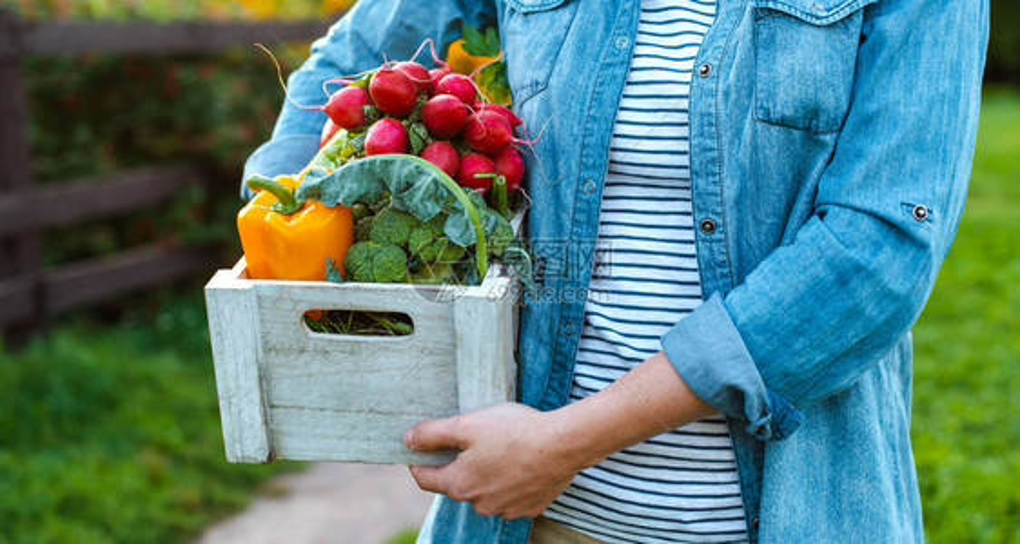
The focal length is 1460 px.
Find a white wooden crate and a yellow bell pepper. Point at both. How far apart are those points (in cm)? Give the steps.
White wooden crate: at (351, 372), depth ≈ 114.7 cm
Yellow bell pepper: at (293, 233), depth ≈ 114.0 cm
Difference in the image plane ≈ 11.8 cm
Depth difference = 114.7 - 114.0 = 0.7 cm
Distance = √(difference in the image plane² + depth difference²) = √(11.8² + 0.7²) = 11.8 cm
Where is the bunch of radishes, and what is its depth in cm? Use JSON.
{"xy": [427, 124], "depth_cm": 122.8}
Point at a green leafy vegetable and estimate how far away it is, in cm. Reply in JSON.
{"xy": [407, 194], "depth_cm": 115.0}
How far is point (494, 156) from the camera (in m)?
1.220
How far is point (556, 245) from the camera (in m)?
1.196
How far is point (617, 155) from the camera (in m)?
1.166
